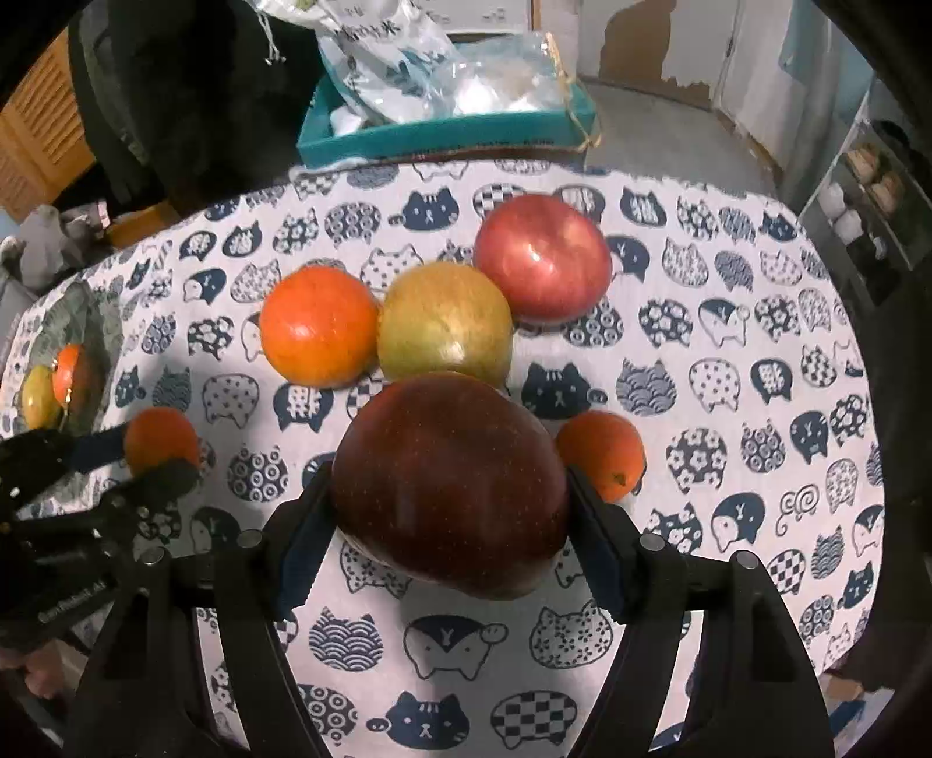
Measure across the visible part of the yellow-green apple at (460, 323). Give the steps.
Real size ≈ 6.0 cm
Edges: (378, 318), (513, 327)
Apparent size = √((513 − 378)² + (327 − 318)²) = 135 px
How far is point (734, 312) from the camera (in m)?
0.192
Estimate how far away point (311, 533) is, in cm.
8.1
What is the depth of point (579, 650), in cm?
13.0
